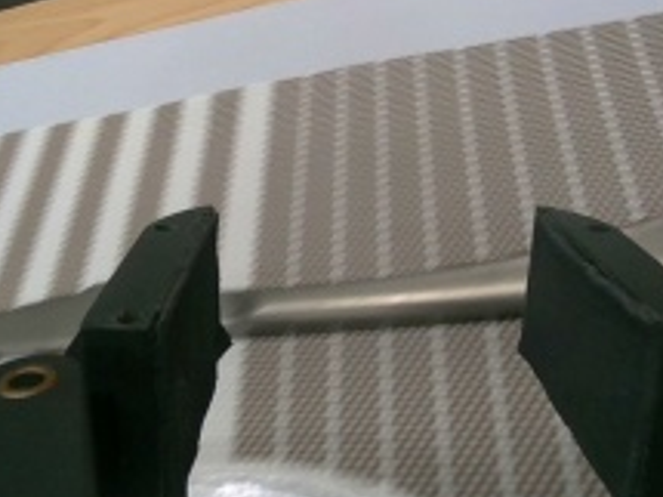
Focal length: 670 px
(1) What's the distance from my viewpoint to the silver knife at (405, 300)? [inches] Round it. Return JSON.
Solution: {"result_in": 7}
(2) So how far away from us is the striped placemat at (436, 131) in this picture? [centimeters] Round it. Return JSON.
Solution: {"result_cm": 20}
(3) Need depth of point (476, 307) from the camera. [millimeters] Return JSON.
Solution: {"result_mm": 165}
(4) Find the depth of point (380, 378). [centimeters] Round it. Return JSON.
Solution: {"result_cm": 17}
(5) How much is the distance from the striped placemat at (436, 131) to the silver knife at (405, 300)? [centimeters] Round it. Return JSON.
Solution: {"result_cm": 6}
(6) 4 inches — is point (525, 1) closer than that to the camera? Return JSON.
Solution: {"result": false}
